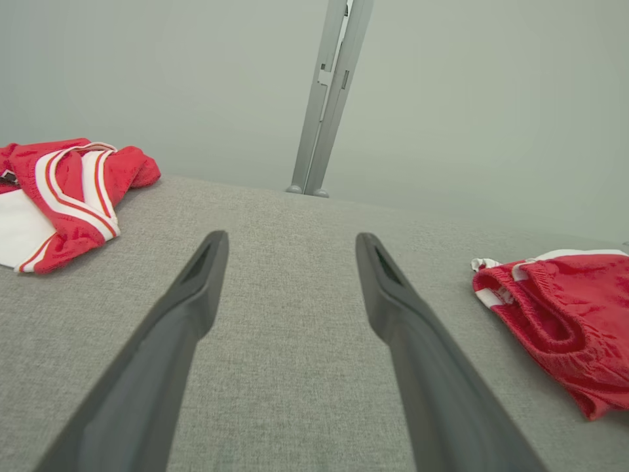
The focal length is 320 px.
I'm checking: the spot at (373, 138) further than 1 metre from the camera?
Nope.

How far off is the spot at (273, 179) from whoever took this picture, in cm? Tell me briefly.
The estimated depth of the spot at (273, 179) from the camera is 72.3 centimetres.

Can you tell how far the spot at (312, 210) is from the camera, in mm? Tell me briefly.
From where the picture was taken, the spot at (312, 210) is about 385 millimetres away.

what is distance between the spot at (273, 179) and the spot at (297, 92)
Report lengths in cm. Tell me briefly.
The spot at (273, 179) and the spot at (297, 92) sit about 19.5 centimetres from each other.

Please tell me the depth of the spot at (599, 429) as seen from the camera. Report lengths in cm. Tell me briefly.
The spot at (599, 429) lies at roughly 22.4 centimetres from the camera.

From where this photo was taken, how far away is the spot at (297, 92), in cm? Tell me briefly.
The distance between the lens and the spot at (297, 92) is 62.4 centimetres.

